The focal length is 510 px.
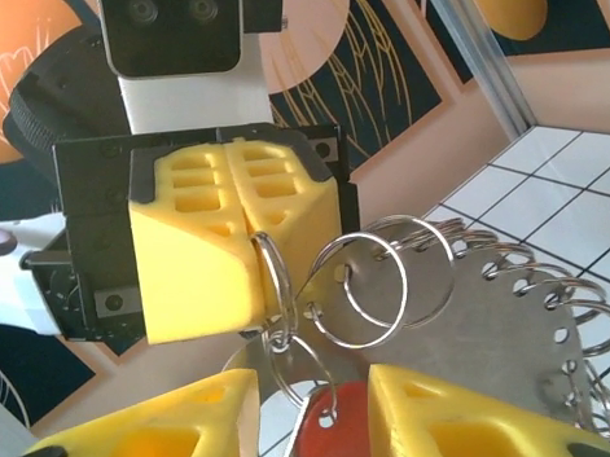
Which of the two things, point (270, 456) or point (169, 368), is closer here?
point (270, 456)

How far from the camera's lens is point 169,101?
0.542ft

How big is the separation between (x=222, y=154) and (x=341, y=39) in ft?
2.217

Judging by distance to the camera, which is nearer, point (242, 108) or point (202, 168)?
point (202, 168)

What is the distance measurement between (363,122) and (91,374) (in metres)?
0.578

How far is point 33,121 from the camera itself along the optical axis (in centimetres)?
23.0

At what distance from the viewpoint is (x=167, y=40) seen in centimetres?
15.5

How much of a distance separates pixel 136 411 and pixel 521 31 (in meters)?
0.784

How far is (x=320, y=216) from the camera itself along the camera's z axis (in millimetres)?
118

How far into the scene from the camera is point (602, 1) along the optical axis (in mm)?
561

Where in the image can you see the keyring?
(509, 328)

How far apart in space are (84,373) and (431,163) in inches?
25.34

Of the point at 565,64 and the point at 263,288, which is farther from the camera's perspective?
the point at 565,64

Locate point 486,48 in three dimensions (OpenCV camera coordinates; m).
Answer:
(0.285, -0.283, 0.790)

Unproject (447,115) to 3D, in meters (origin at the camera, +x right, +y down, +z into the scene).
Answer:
(0.233, -0.185, 0.829)

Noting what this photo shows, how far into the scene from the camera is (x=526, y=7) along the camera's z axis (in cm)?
67.1

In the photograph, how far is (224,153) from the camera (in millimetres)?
143

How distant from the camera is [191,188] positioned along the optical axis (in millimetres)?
123
